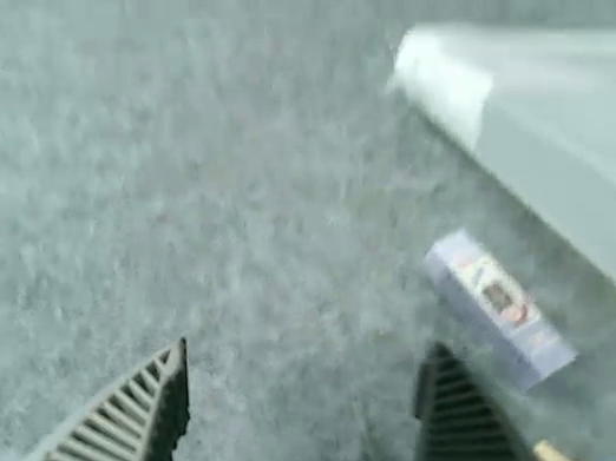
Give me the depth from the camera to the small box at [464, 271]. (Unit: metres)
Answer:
Looks like 0.182 metres.
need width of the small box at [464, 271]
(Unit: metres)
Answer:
0.020 metres, roughly.
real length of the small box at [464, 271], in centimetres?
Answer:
close to 5.6 centimetres
